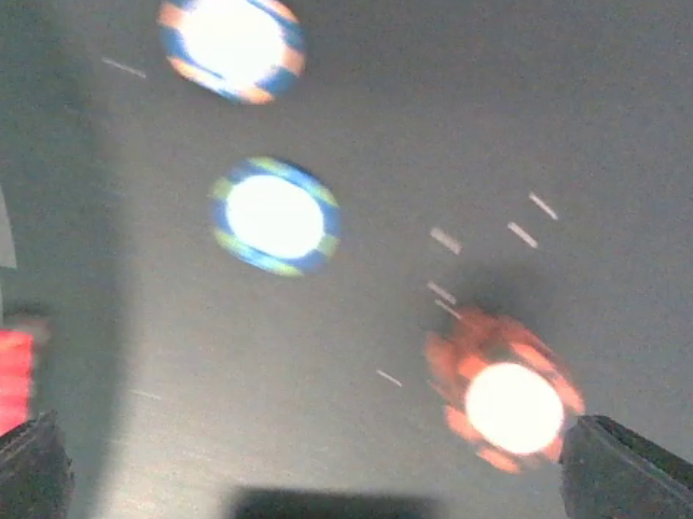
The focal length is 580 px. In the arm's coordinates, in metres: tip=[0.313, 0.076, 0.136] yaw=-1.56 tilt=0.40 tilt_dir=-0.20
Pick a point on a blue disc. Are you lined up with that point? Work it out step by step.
Blue disc: pixel (273, 213)
Going straight down, the gripper lands at: (285, 313)
Error right in the picture ~ -0.005 m
Error up in the picture ~ 0.039 m
Picture right, in the arm's axes = (cos(yaw), sin(yaw)) = (cos(-1.56), sin(-1.56)) = (0.011, -1.000)
Picture up, in the arm's axes = (-sin(yaw), cos(yaw)) = (1.000, 0.011)
Move = error right * picture right + error up * picture up = -0.005 * (0.011, -1.000) + 0.039 * (1.000, 0.011) = (0.039, 0.005) m
Goal = tip + move = (0.313, 0.076) + (0.039, 0.005) = (0.352, 0.081) m
Distance to move = sqrt(0.039**2 + 0.005**2) = 0.039 m
Lined up (within 0.02 m)? 0.039 >= 0.02, so no
